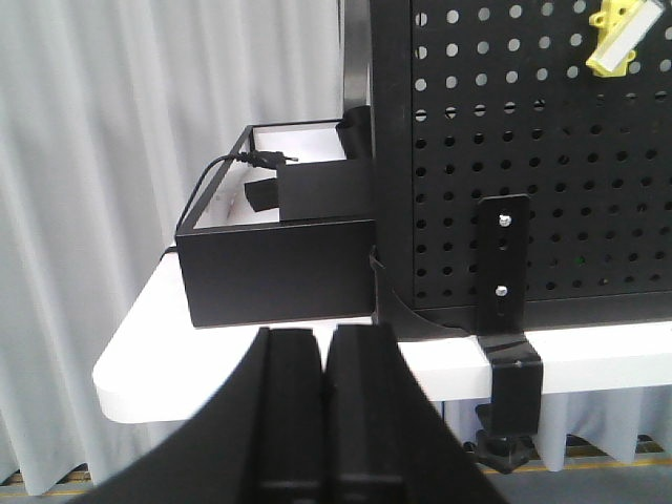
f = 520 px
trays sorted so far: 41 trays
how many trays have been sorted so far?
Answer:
41 trays
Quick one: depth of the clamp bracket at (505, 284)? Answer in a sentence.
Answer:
The clamp bracket at (505, 284) is at a depth of 0.318 m.
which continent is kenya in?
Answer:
kenya is in africa.
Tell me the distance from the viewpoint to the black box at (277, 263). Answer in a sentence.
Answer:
The depth of the black box at (277, 263) is 0.351 m.
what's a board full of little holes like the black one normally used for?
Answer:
hanging tools and small items
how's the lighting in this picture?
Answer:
it's bright and even, with the white tabletop looking washed out.
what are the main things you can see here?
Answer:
white table, black tray, pegboard, clamp, pale curtain
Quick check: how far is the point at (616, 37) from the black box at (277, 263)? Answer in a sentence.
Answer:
The vector from the point at (616, 37) to the black box at (277, 263) has a length of 0.231 m.
